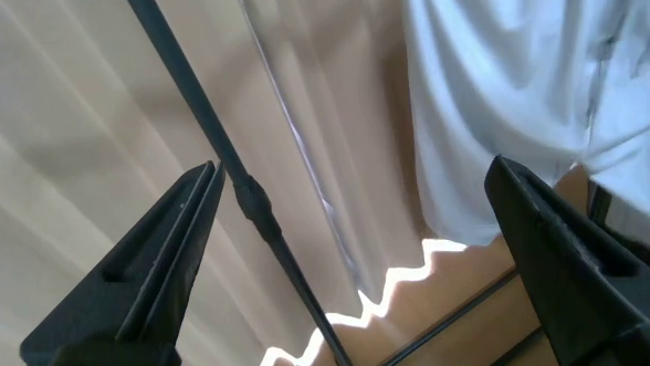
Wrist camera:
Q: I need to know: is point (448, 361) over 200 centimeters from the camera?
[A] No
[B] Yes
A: A
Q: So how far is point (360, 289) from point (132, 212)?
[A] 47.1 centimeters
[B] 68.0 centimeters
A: B
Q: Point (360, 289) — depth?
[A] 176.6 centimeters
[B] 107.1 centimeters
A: B
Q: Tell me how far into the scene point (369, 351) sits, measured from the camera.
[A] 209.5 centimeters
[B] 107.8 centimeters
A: B
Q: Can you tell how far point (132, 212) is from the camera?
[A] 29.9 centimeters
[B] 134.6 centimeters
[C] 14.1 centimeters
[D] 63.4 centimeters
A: D
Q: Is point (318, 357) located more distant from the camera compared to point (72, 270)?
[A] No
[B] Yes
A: B
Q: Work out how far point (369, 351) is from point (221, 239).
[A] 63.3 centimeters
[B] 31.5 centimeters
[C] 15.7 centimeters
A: A
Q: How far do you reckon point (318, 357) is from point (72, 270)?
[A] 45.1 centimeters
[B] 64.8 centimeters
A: B
